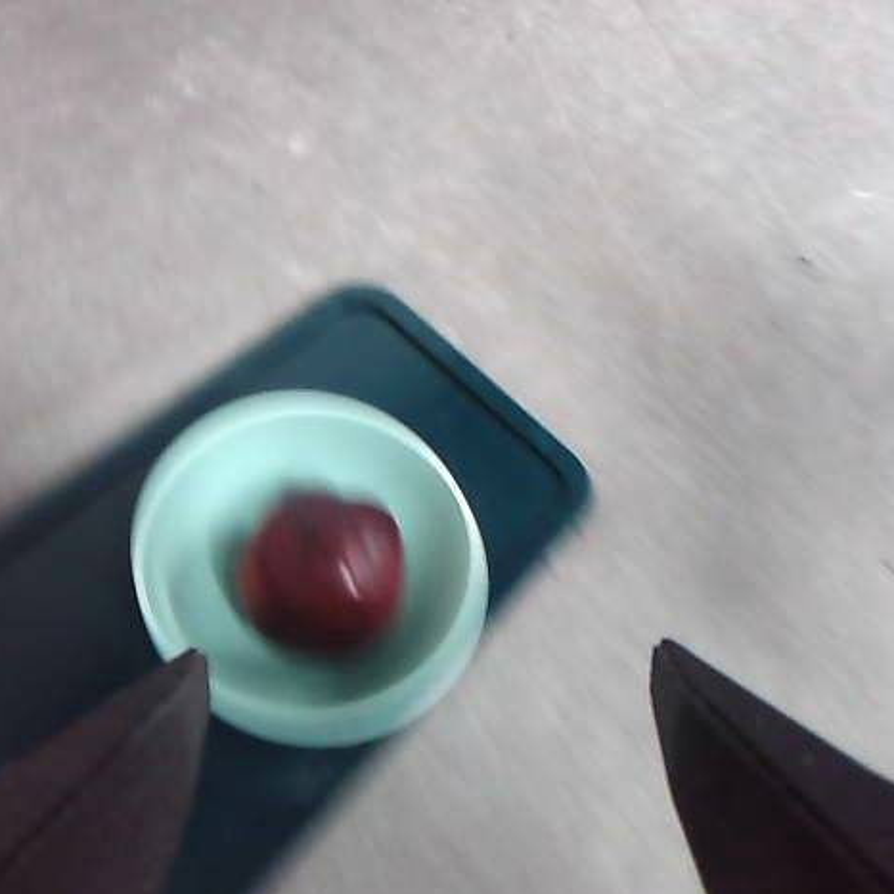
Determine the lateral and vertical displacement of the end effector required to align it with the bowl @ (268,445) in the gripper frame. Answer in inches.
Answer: Left by 2.6 inches, down by 1.6 inches
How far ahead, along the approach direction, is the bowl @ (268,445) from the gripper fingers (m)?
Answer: About 0.213 meters
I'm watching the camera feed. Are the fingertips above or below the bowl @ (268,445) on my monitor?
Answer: Below
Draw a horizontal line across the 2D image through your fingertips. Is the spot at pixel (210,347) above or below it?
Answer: Above
